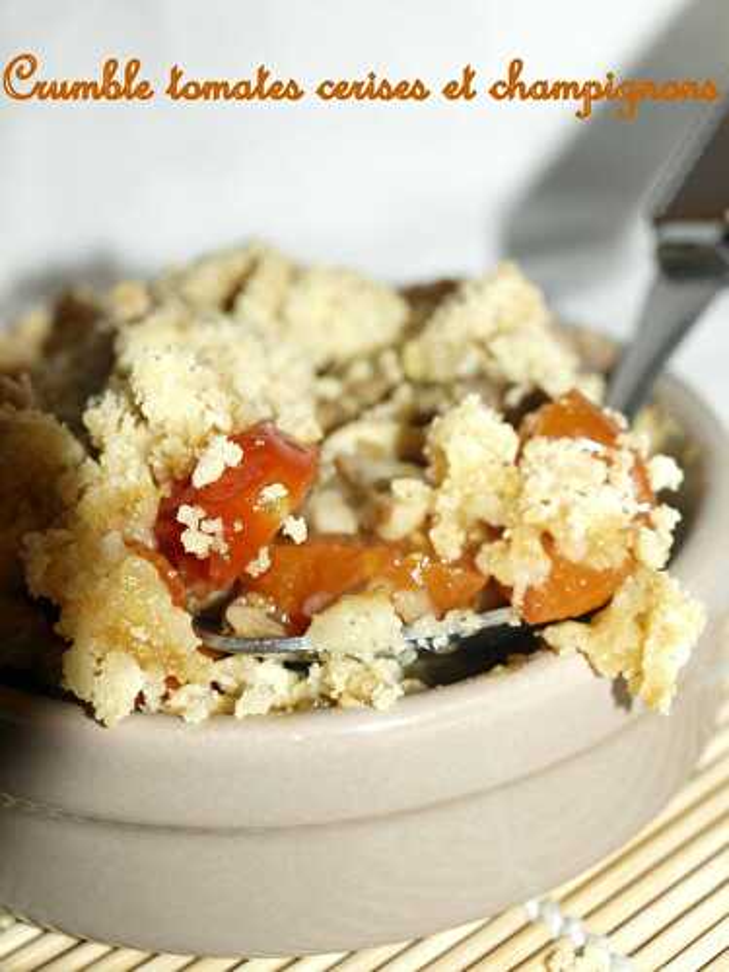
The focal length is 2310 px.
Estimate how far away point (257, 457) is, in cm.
29.4
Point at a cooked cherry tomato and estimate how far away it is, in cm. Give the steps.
Position in the image: (356, 572)
Edge pixels: (245, 580), (485, 578)
Apparent span = √((485 − 245)² + (580 − 578)²) = 240 px
Real span ≈ 3.1 cm
Distance from the camera = focal length × real span / apparent span = 2310 × 3.1 / 240 = 29.8 cm
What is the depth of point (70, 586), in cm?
28.4
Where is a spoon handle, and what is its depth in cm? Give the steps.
Position in the image: (658, 337)
Edge pixels: (615, 409), (693, 280)
Apparent span = √((693 − 615)² + (409 − 280)²) = 151 px
Real span ≈ 2.3 cm
Distance from the camera = focal length × real span / apparent span = 2310 × 2.3 / 151 = 35.2 cm
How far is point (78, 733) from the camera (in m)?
0.279
